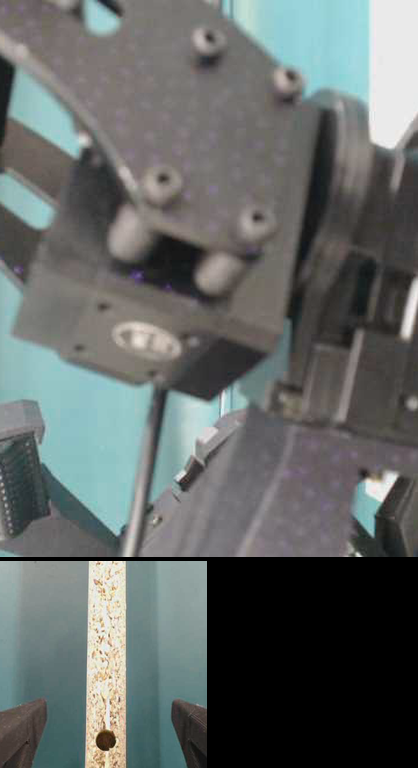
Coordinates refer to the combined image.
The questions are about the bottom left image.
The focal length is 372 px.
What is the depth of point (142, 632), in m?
0.203
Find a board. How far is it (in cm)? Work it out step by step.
Position in the image: (106, 643)
Edge pixels: (86, 686), (125, 686)
Apparent size = 125 - 86 = 39 px
Real size: about 1.6 cm
Depth = focal length * real size / apparent size = 372 * 1.6 / 39 = 15.3 cm
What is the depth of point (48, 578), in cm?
20.8
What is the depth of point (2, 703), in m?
0.197
